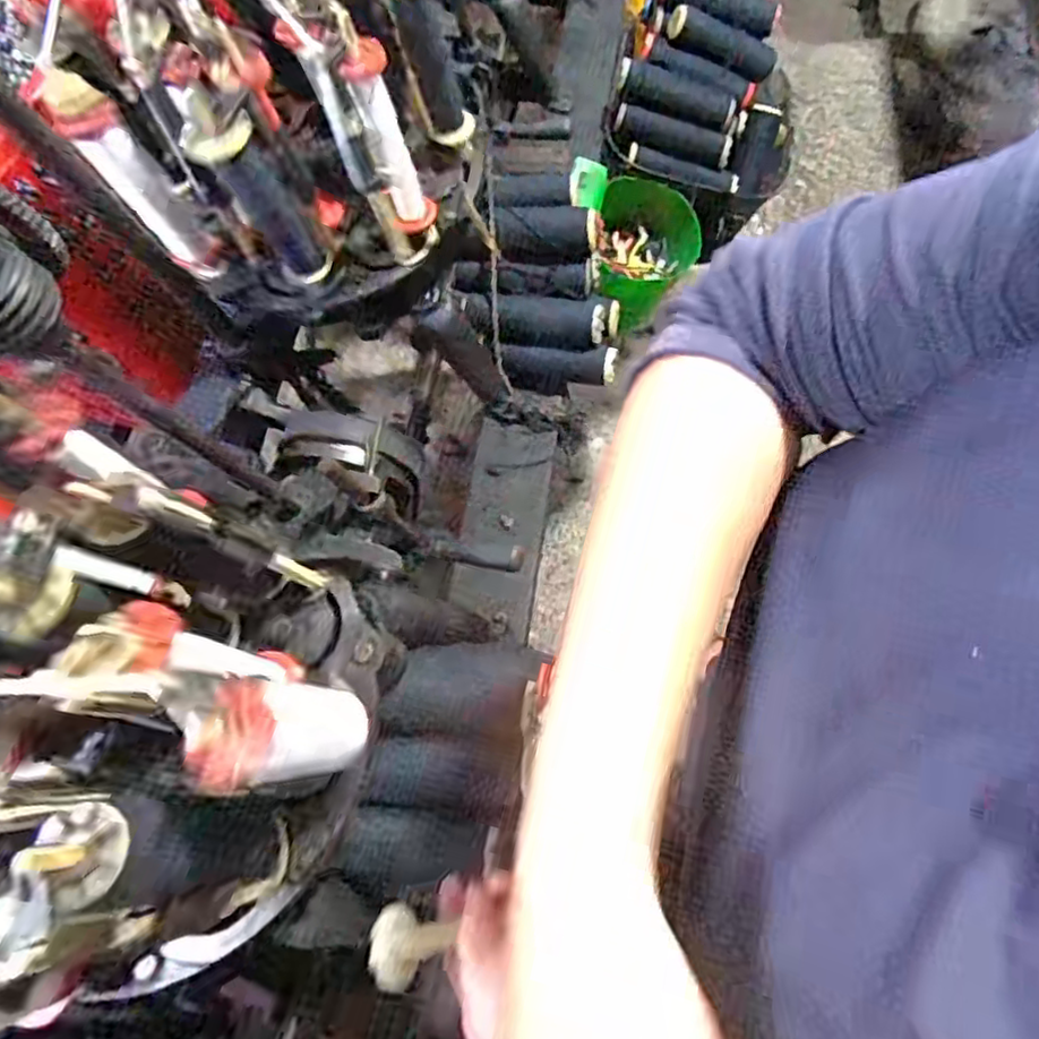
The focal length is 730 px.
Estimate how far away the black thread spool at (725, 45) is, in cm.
96.3
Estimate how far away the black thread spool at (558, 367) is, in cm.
80.5
